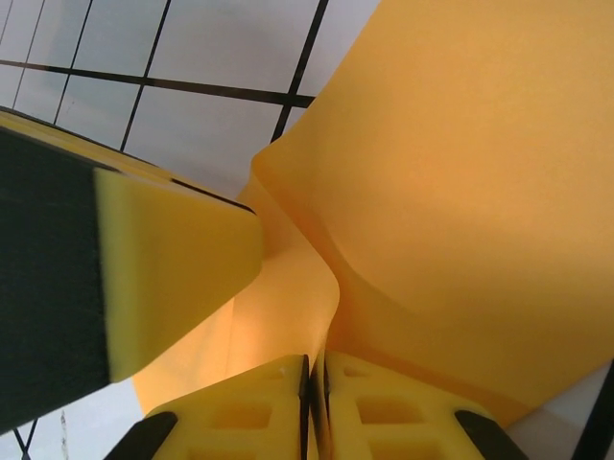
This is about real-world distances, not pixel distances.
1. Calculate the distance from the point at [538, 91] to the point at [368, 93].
4.2 centimetres
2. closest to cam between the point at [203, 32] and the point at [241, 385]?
the point at [241, 385]
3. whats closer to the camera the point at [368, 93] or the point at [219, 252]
the point at [219, 252]
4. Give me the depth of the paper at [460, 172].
8.7 centimetres
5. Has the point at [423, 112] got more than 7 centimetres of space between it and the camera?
yes
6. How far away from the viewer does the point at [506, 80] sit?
8.4 centimetres
